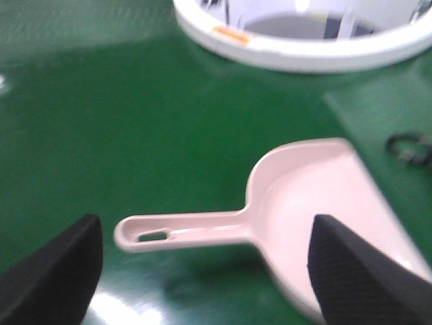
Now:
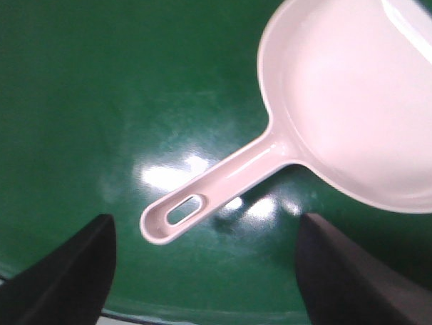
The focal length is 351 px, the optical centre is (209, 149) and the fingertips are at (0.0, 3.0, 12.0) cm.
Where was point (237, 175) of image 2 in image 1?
[204, 231]
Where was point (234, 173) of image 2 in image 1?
[201, 229]
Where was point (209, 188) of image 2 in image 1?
[179, 230]
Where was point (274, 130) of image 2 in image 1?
[246, 214]
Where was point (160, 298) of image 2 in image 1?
out of view
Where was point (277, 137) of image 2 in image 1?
[246, 220]
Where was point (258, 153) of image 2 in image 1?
[227, 224]
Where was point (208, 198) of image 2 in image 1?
[175, 235]
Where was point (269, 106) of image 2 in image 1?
[250, 196]
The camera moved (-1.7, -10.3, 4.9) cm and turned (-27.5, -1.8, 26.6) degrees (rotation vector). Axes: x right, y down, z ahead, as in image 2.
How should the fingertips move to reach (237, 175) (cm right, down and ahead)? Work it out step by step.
Match in image 1: (204, 231)
Lens distortion: small
Without the rotation = (204, 231) rotated by (27.5, 1.8, -26.6) degrees = (213, 56)
Parallax in y = 56 - 175 = -119 px
Pixels from centre = 56 - 149 = -93 px
Depth = (focal length * move down - pixels from centre * move ahead) / parallax = (351 * (-10.3) - (-93) * 4.9) / (-119) = (-3615.3 - (-455.7)) / (-119) = -3159.6 / (-119) = 26.6 cm
Right of the camera = (x - centre x) * depth / focal length = (237 - 209) * 26.6 / 351 = 2.1 cm
Down from the camera = (y - centre y) * depth / focal length = (175 - 149) * 26.6 / 351 = 2.0 cm
Offset = (right, down, depth) - fingertips = (2.1, 2.0, 26.6) - (0.0, 3.0, 12.0) = (2.1, -1.0, 14.6) cm
Between the fingers? no
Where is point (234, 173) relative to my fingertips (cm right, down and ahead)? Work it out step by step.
Match in image 1: (201, 229)
Lens distortion: small
Without the rotation = (201, 229) rotated by (27.5, 1.8, -26.6) degrees = (209, 56)
Parallax in y = 56 - 173 = -117 px
Pixels from centre = 56 - 149 = -93 px
Depth = (focal length * move down - pixels from centre * move ahead) / parallax = (351 * (-10.3) - (-93) * 4.9) / (-117) = (-3615.3 - (-455.7)) / (-117) = -3159.6 / (-117) = 27.0 cm
Right of the camera = (x - centre x) * depth / focal length = (234 - 209) * 27.0 / 351 = 1.9 cm
Down from the camera = (y - centre y) * depth / focal length = (173 - 149) * 27.0 / 351 = 1.8 cm
Offset = (right, down, depth) - fingertips = (1.9, 1.8, 27.0) - (0.0, 3.0, 12.0) = (1.9, -1.2, 15.0) cm
Between the fingers? no
